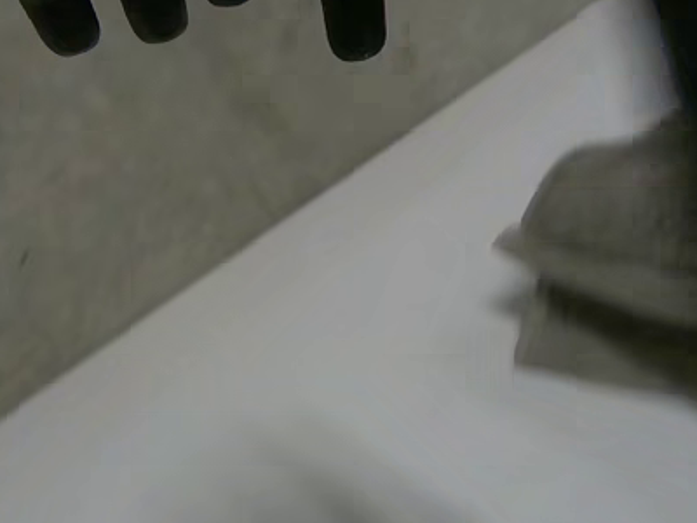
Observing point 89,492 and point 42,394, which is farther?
point 42,394

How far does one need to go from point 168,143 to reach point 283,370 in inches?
10.26

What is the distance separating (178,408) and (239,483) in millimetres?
108

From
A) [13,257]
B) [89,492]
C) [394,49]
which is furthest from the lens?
[394,49]

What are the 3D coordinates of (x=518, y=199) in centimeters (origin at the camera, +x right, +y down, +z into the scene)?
(12.4, -4.6, 49.5)

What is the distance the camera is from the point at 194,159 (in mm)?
611

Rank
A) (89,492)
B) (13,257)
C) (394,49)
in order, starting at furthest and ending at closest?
(394,49)
(13,257)
(89,492)

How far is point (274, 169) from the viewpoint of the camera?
2.136 feet

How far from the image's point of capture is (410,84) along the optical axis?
72.0 cm

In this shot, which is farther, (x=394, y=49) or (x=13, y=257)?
(x=394, y=49)

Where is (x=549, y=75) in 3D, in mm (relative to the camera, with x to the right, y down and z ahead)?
(206, -190, 686)

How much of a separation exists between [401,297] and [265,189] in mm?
245

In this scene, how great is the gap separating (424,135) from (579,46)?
0.202 meters

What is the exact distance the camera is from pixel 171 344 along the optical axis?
1.764 ft

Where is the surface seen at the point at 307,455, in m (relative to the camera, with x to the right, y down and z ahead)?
(-0.021, 0.099, 0.358)

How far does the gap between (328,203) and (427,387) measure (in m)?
0.316

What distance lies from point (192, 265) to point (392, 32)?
31.7cm

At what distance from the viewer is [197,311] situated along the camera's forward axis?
22.34 inches

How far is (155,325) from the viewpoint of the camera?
57.9cm

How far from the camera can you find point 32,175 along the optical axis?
54.4cm

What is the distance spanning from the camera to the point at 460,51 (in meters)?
0.749

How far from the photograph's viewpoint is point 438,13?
0.728m

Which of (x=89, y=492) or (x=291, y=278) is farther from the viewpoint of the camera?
(x=291, y=278)
